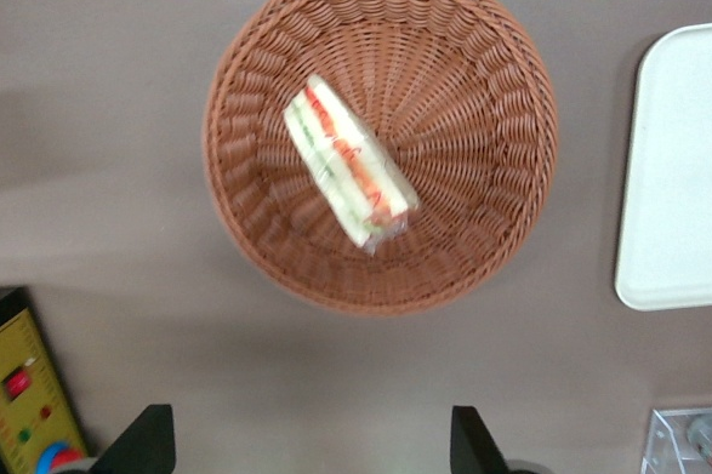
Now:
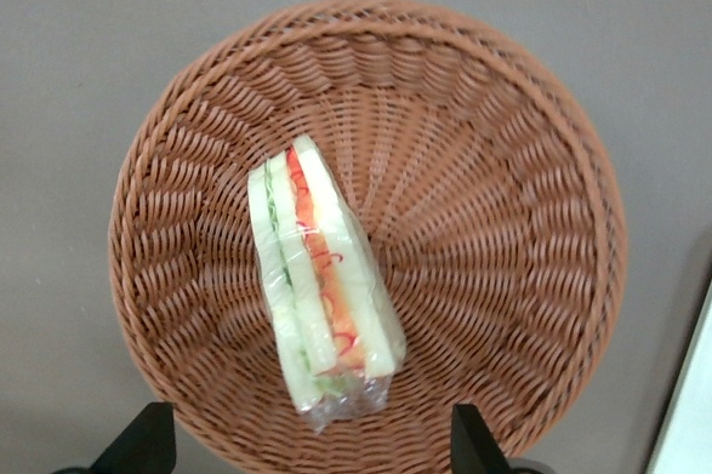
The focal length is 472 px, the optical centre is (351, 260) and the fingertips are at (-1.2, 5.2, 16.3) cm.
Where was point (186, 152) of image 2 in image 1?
[238, 109]
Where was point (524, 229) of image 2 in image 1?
[484, 95]
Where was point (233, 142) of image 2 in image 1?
[265, 92]
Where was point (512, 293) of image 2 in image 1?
[487, 144]
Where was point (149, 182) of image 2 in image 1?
[222, 137]
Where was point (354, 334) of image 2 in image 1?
[379, 192]
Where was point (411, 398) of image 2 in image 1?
[436, 238]
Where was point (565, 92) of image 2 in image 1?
out of view
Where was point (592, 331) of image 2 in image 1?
[542, 155]
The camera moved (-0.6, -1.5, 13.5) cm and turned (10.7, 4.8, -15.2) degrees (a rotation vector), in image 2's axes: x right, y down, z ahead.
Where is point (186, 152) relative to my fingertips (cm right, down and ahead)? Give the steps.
In image 1: (238, 109)
Lens distortion: small
Without the rotation = (238, 109) rotated by (-10.7, -4.8, 15.2) degrees = (233, 170)
Shift in x = 233 - 186 = 47 px
Pixels from centre = 233 - 351 = -118 px
Depth = (focal length * move right - pixels from centre * move ahead) / shift = (472 * (-0.6) - (-118) * 13.5) / 47 = (-283.2 - (-1593)) / 47 = 1309.8 / 47 = 27.9 cm
Right of the camera = (x - centre x) * depth / focal length = (186 - 351) * 27.9 / 472 = -9.8 cm
Down from the camera = (y - centre y) * depth / focal length = (152 - 260) * 27.9 / 472 = -6.4 cm
Offset = (right, down, depth) - fingertips = (-9.8, -6.4, 27.9) - (-1.2, 5.2, 16.3) = (-8.6, -11.6, 11.6) cm
Would closing now pinch that exact spot? no
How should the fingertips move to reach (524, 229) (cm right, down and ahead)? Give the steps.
In image 1: (484, 95)
Lens distortion: small
Without the rotation = (484, 95) rotated by (-10.7, -4.8, 15.2) degrees = (463, 223)
Shift in x = 463 - 524 = -61 px
Pixels from centre = 463 - 351 = 112 px
Depth = (focal length * move right - pixels from centre * move ahead) / shift = (472 * (-0.6) - 112 * 13.5) / (-61) = (-283.2 - 1512) / (-61) = -1795.2 / (-61) = 29.4 cm
Right of the camera = (x - centre x) * depth / focal length = (524 - 351) * 29.4 / 472 = 10.8 cm
Down from the camera = (y - centre y) * depth / focal length = (229 - 260) * 29.4 / 472 = -1.9 cm
Offset = (right, down, depth) - fingertips = (10.8, -1.9, 29.4) - (-1.2, 5.2, 16.3) = (12.0, -7.1, 13.1) cm
Would closing now pinch that exact spot? no
